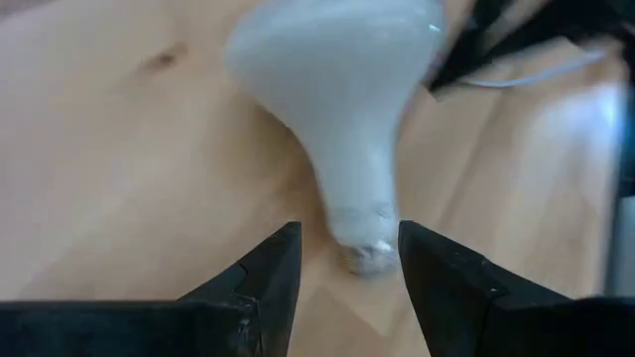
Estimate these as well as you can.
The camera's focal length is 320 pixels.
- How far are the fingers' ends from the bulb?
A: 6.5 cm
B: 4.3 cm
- A
